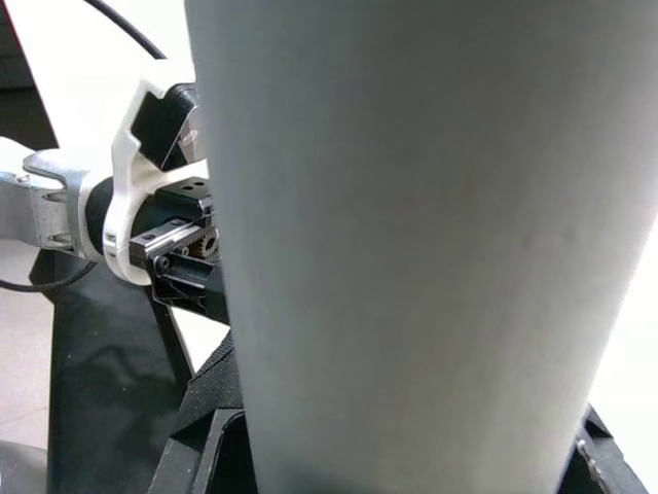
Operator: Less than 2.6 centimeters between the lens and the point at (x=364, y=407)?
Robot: Nope.
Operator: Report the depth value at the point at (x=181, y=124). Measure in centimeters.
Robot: Approx. 15.9 centimeters.
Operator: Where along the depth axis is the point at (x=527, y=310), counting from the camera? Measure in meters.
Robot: Approx. 0.046 meters.
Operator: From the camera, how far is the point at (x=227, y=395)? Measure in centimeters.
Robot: Approx. 6.7 centimeters.
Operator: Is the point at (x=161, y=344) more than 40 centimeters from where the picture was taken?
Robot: Nope.
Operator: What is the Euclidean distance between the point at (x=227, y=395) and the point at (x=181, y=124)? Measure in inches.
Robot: Approx. 4.8 inches.
